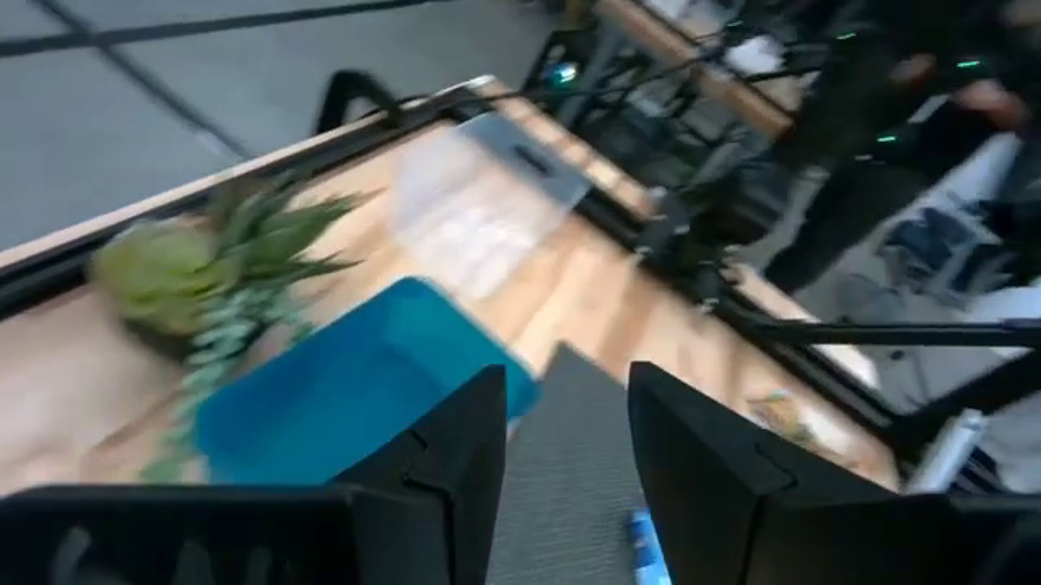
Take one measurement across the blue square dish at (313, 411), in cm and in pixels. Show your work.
True span: about 19.2 cm
Edge pixels: (195, 437), (489, 338)
Apparent span = sqrt((489 - 195)^2 + (437 - 338)^2) = 310 px
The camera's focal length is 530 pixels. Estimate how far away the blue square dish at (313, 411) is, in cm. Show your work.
Distance = focal length * true span / apparent span = 530 * 19.2 / 310 = 32.8 cm
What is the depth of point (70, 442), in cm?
28.1
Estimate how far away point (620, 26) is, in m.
1.750
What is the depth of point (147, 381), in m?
0.318
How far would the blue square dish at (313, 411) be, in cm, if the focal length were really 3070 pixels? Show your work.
Distance = focal length * true span / apparent span = 3070 * 19.2 / 310 = 190.1 cm
